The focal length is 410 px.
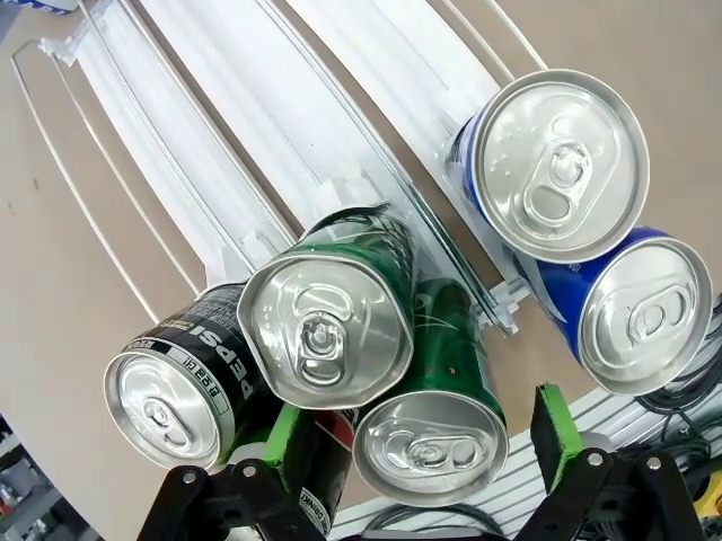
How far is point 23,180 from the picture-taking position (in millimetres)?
287

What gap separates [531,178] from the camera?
0.096 metres

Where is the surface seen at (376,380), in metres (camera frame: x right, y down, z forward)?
(0.005, 0.031, 0.117)

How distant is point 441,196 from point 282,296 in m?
0.146

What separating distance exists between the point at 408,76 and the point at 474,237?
0.103m

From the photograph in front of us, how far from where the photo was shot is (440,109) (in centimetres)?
21.8

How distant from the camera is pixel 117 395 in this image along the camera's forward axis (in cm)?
13.6

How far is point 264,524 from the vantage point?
0.258 ft

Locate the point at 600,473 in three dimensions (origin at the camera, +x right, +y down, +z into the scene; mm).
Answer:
(58, 48, 78)

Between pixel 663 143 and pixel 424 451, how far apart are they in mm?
241

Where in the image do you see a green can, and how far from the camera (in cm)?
[430, 444], 12.0 cm

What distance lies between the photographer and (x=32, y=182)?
285 millimetres

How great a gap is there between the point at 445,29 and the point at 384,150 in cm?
8.3

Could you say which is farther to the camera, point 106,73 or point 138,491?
point 138,491

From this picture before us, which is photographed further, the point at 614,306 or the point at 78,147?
the point at 78,147

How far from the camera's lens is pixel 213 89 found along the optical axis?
235 mm

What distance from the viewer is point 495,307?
247 millimetres

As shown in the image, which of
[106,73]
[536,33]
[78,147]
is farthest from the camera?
[78,147]
